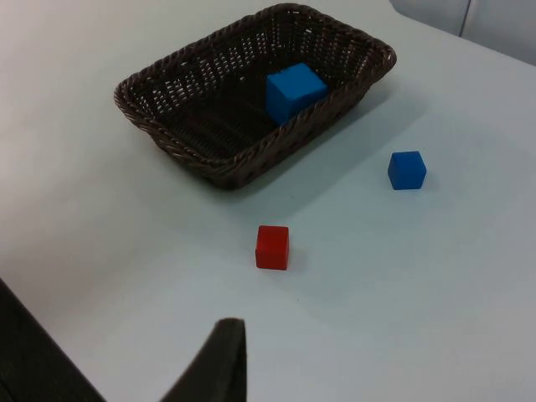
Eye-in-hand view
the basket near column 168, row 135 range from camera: 50.9 cm
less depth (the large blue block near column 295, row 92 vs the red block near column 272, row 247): the red block
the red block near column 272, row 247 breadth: 3.0 cm
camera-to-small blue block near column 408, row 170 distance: 52.8 cm
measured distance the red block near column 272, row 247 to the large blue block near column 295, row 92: 19.0 cm
